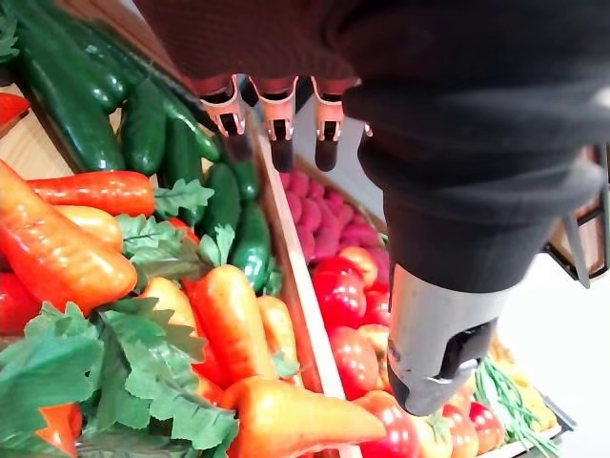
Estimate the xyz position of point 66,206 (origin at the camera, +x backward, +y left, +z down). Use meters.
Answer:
(-0.205, 0.175, -0.022)

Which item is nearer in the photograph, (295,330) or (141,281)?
(141,281)

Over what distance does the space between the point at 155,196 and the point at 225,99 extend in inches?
7.66

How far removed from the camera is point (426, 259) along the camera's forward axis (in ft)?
0.237

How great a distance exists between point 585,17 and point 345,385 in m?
0.309

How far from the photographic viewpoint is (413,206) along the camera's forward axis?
0.213 ft

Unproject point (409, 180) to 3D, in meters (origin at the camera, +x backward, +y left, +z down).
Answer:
(-0.061, -0.020, -0.012)

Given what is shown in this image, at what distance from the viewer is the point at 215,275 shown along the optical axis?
22.9 cm

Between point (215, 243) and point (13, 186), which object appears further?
point (215, 243)

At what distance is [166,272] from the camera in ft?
0.752

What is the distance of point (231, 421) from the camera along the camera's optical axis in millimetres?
149

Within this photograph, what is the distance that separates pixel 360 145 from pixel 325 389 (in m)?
0.240

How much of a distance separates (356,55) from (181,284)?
0.232 metres

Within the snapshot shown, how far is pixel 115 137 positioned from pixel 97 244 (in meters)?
0.180

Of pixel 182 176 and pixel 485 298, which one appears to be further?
pixel 182 176

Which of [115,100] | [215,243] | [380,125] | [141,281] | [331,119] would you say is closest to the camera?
[380,125]

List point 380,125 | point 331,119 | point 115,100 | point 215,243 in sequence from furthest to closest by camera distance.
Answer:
point 115,100 → point 215,243 → point 331,119 → point 380,125

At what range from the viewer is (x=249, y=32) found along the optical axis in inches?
2.78

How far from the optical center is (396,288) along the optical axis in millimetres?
86

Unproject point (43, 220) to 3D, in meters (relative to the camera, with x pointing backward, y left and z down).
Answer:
(-0.157, 0.147, -0.009)

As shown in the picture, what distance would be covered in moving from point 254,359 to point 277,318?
68mm

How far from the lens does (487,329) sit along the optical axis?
0.082 metres

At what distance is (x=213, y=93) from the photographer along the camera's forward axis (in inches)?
4.82
